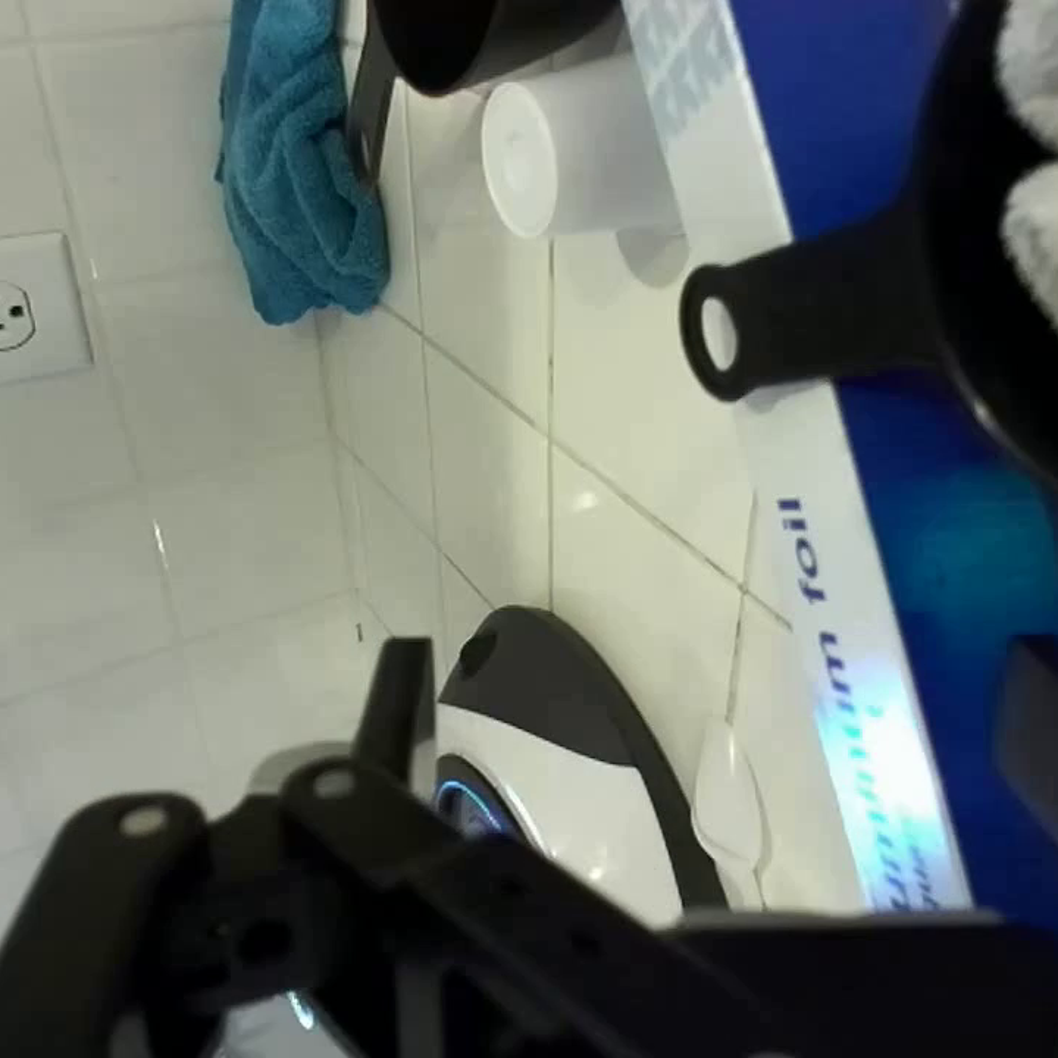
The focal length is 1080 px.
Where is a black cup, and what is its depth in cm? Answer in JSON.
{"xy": [967, 278], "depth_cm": 14.5}
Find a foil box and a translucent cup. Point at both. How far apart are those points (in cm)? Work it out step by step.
Foil box: pixel (901, 513), depth ≈ 18.1 cm
Translucent cup: pixel (592, 146), depth ≈ 26.2 cm
Difference across the image ≈ 10.2 cm
Depth difference = 26.2 − 18.1 = 8.1 cm
Total distance = √(difference across the image² + depth difference²) = √(10.2² + 8.1²) = 13.0 cm
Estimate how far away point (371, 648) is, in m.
0.726
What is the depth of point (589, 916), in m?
0.087
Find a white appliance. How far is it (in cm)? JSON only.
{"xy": [573, 779], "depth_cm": 40.2}
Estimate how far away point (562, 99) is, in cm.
26.0
